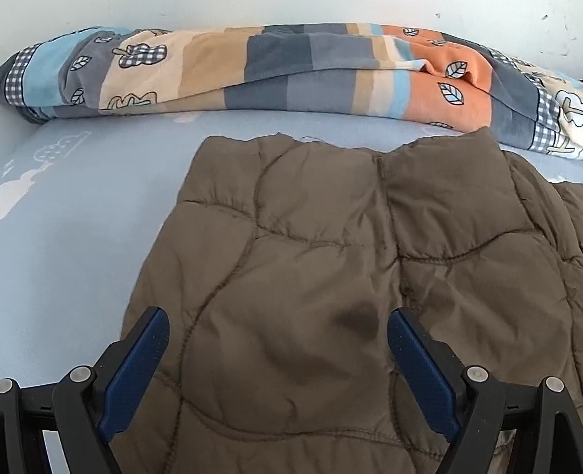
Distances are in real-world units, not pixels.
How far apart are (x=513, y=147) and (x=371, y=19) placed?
0.564 metres

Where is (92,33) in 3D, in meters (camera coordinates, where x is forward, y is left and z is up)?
(0.433, 0.419, 0.431)

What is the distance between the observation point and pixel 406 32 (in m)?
0.626

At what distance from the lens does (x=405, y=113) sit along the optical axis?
46.1 centimetres

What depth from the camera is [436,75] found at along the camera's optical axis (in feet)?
1.439

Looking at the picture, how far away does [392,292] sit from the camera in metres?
0.136

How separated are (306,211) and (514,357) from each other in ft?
0.422

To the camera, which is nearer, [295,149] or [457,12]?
[295,149]

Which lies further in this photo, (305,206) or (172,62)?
(172,62)

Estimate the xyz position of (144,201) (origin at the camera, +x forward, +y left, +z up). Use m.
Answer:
(0.327, 0.173, 0.041)

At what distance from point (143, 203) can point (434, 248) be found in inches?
12.14

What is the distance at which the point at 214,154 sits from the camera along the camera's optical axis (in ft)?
0.580

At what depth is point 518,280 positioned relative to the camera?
11.5 cm

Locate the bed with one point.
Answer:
[22, 253]

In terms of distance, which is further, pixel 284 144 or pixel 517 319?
pixel 284 144

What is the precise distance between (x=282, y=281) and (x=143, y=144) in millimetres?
400

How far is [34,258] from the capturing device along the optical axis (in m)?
0.255

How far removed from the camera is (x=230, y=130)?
445 millimetres
